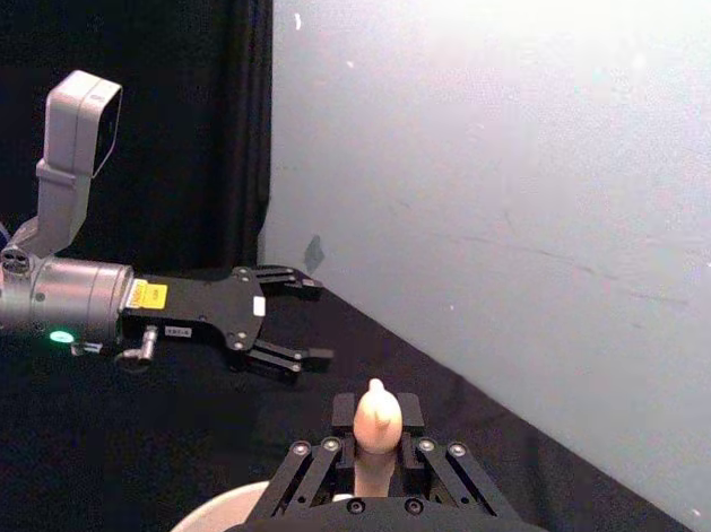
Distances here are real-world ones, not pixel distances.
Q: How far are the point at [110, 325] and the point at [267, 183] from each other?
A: About 67.9 centimetres
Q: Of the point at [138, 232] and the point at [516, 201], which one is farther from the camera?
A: The point at [138, 232]
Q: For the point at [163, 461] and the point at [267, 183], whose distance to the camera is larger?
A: The point at [267, 183]
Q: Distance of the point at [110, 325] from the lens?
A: About 29.6 centimetres
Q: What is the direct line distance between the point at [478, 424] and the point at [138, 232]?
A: About 74.2 centimetres
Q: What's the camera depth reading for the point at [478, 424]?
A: About 45.4 centimetres
